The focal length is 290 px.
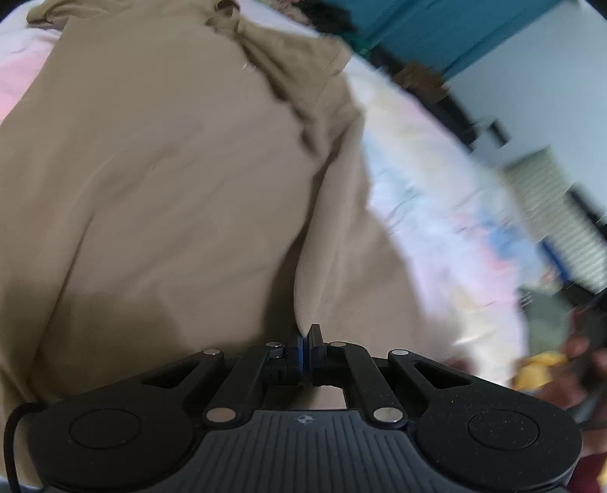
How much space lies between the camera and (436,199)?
0.538 meters

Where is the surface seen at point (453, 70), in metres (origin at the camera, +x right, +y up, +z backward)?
(1.082, 1.306, -1.563)

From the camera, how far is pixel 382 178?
1.356 ft

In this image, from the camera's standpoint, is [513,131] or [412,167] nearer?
[412,167]

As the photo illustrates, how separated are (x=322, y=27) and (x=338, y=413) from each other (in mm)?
1462

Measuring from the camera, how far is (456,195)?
0.642 m

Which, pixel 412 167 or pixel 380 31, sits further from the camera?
pixel 380 31

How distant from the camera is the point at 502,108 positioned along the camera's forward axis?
1.308 meters

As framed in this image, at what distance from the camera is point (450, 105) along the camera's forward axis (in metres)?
1.469

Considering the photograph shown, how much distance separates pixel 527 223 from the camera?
3.623 feet

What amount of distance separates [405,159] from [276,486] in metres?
0.575

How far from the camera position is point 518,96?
1.202 metres

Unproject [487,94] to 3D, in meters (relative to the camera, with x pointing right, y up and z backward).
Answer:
(1.210, 1.028, -1.393)

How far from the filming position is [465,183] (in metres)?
0.710

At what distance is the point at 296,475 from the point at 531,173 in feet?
5.421

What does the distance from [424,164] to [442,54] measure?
162.1 cm

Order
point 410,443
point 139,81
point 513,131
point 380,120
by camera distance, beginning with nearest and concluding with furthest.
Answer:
point 410,443, point 139,81, point 380,120, point 513,131
